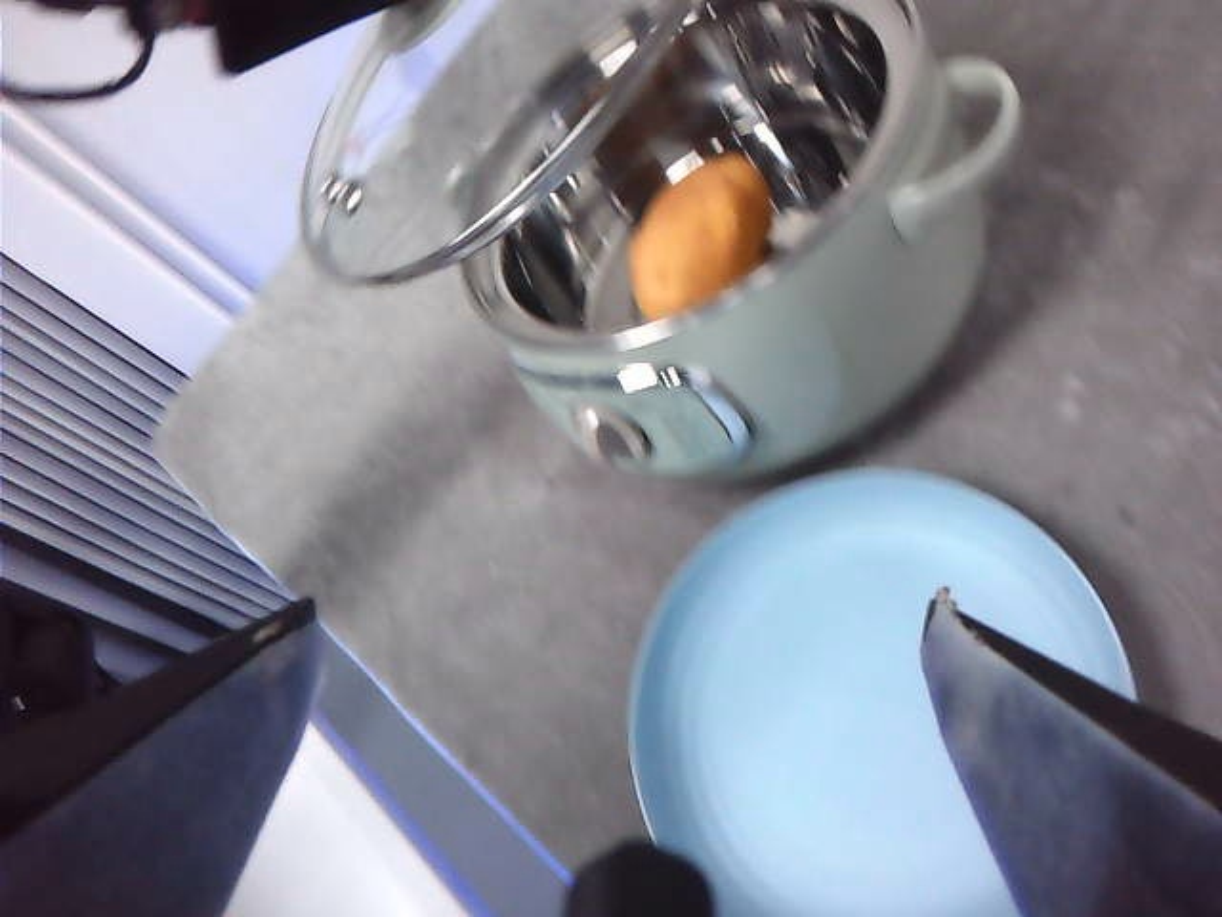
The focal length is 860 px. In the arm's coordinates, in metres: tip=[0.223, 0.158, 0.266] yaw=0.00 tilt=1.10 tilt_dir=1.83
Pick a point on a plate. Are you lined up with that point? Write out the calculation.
Plate: pixel (860, 669)
Going straight down, the gripper lands: below the picture
Offset right in the picture ~ -0.008 m
Offset up in the picture ~ 0.095 m
Picture right, in the arm's axes = (cos(yaw), sin(yaw)) = (cos(0.00), sin(0.00)) = (1.000, 0.000)
Picture up, in the arm's axes = (-sin(yaw), cos(yaw)) = (0.000, 1.000)
Move = offset right * picture right + offset up * picture up = -0.008 * (1.000, 0.000) + 0.095 * (0.000, 1.000) = (-0.008, 0.095) m
Target = tip + move = (0.223, 0.158) + (-0.008, 0.095) = (0.215, 0.253) m
Distance to move = sqrt((-0.008)**2 + 0.095**2) = 0.095 m
Lined up (within 0.02 m)? 0.095 >= 0.02, so no
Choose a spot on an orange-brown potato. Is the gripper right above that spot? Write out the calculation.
Orange-brown potato: pixel (701, 234)
Going straight down, the gripper lands: below the picture
Offset right in the picture ~ -0.029 m
Offset up in the picture ~ 0.277 m
Picture right, in the arm's axes = (cos(yaw), sin(yaw)) = (cos(0.00), sin(0.00)) = (1.000, 0.000)
Picture up, in the arm's axes = (-sin(yaw), cos(yaw)) = (0.000, 1.000)
Move = offset right * picture right + offset up * picture up = -0.029 * (1.000, 0.000) + 0.277 * (0.000, 1.000) = (-0.029, 0.277) m
Target = tip + move = (0.223, 0.158) + (-0.029, 0.277) = (0.194, 0.435) m
Distance to move = sqrt((-0.029)**2 + 0.277**2) = 0.279 m
Lined up (within 0.02 m)? 0.279 >= 0.02, so no
